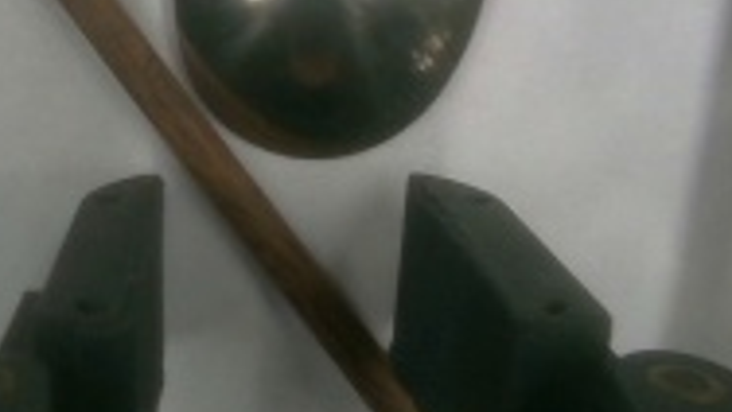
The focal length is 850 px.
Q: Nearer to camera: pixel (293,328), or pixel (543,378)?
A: Pixel (543,378)
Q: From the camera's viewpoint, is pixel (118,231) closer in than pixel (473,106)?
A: Yes
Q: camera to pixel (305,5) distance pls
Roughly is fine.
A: 10 centimeters
